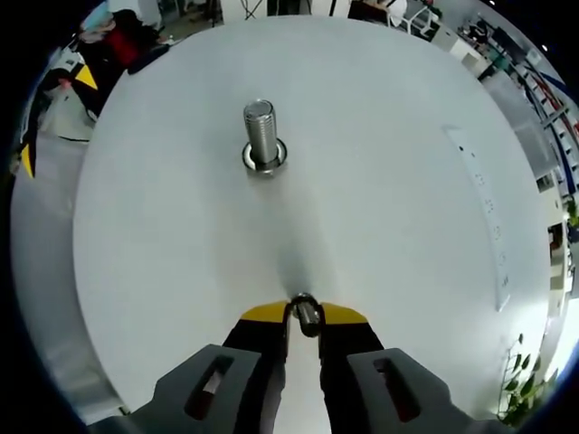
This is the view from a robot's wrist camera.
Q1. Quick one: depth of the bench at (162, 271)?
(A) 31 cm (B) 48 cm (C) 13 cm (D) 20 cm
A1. C

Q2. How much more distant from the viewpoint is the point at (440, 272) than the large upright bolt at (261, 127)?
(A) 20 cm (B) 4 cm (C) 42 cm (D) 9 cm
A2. B

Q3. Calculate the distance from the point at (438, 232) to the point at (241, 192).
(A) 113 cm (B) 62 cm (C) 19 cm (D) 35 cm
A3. C

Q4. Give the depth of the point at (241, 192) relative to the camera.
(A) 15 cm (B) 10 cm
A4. A

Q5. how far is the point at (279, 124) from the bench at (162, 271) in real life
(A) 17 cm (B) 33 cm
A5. A

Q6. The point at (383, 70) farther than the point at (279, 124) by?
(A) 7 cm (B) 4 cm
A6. B

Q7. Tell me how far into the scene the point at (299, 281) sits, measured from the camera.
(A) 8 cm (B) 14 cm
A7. B

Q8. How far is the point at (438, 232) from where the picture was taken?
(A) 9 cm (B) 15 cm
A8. B

